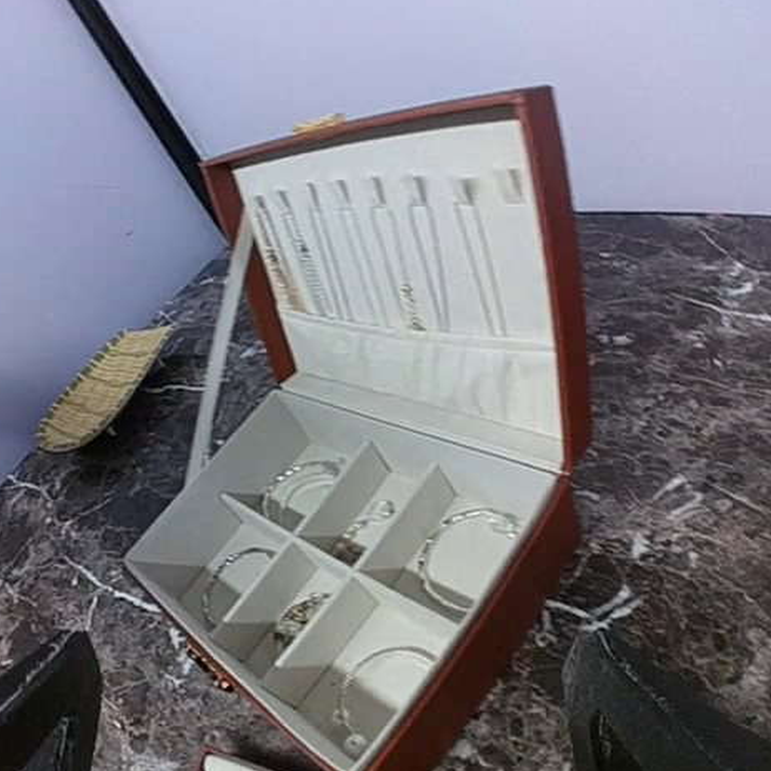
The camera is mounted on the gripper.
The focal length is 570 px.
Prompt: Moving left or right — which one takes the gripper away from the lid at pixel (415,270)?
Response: left

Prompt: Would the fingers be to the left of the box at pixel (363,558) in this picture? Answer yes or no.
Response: yes

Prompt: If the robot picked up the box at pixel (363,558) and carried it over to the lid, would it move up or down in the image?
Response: up

